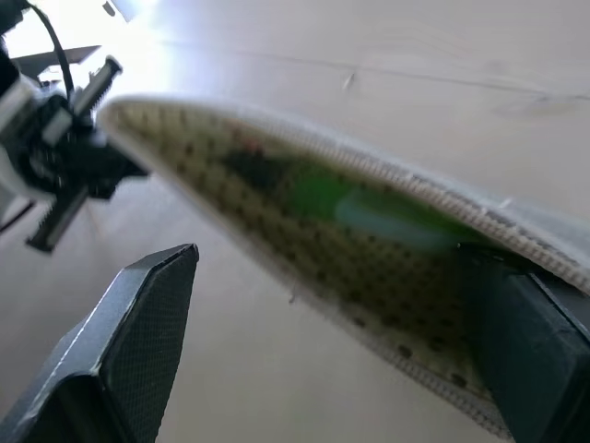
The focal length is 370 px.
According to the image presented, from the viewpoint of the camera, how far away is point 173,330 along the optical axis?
0.271ft

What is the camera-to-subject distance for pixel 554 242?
0.229 ft

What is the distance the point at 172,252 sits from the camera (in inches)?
3.50

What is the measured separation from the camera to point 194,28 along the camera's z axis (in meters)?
0.572

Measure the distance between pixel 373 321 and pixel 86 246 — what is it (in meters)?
0.313

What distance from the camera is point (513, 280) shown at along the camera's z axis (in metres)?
0.071

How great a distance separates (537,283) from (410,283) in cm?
3.6

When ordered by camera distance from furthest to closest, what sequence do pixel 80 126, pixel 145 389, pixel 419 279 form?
1. pixel 80 126
2. pixel 419 279
3. pixel 145 389

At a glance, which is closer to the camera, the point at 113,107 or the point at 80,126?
the point at 113,107

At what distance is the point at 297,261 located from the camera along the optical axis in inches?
4.50

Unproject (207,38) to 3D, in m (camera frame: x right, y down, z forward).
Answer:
(-0.121, -0.267, 0.530)

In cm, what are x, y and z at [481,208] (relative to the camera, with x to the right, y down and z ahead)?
(3.9, -0.3, 7.4)

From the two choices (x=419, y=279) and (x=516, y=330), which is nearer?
(x=516, y=330)

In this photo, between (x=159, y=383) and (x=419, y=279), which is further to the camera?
(x=419, y=279)

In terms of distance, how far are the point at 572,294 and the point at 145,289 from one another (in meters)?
0.080

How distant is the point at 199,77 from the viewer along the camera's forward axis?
466mm

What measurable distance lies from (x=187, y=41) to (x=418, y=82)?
1.277 ft

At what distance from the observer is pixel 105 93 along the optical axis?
0.242 m

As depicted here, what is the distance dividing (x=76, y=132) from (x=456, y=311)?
9.28 inches

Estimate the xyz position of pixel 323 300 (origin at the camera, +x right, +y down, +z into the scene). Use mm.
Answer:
(10, 23, 107)

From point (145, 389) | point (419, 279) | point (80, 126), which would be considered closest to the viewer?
point (145, 389)

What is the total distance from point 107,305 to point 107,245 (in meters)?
0.288

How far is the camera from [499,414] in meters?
0.077
